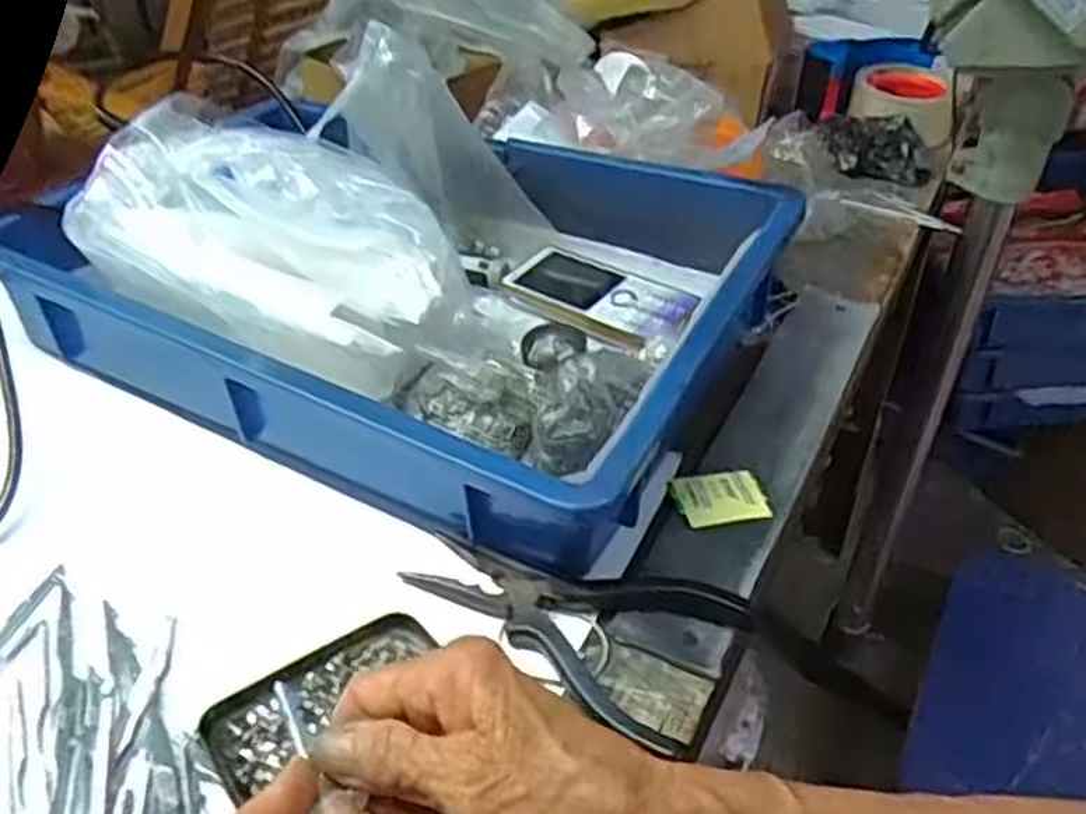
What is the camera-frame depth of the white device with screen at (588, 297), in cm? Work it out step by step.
Edge pixels: (509, 271), (683, 328)
Actual span parallel to the image plane ≈ 11.4 cm
Span in the image = √((683 - 509)² + (328 - 271)²) = 183 px
Focal length ≈ 930 px
Distance from the camera = focal length × actual span / span in the image = 930 × 11.4 / 183 = 57.9 cm
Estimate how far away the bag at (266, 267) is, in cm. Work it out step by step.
Edge pixels: (96, 163), (464, 320)
Actual span parallel to the image plane ≈ 21.9 cm
Span in the image = √((464 - 96)² + (320 - 163)²) = 400 px
Distance from the camera = focal length × actual span / span in the image = 930 × 21.9 / 400 = 50.9 cm
